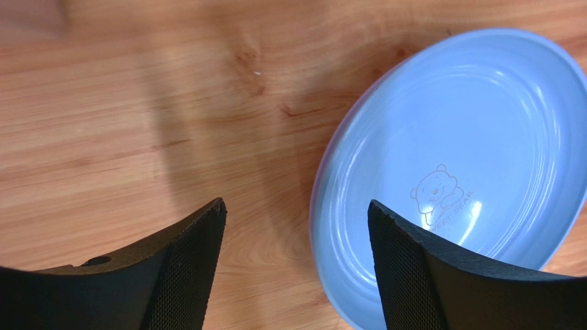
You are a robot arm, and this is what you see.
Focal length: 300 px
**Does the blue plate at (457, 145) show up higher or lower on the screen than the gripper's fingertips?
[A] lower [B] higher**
B

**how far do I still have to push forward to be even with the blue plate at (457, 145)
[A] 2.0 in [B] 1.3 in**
A

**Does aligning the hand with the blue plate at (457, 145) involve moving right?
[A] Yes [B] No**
A

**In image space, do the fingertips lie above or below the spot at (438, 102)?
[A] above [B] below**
B

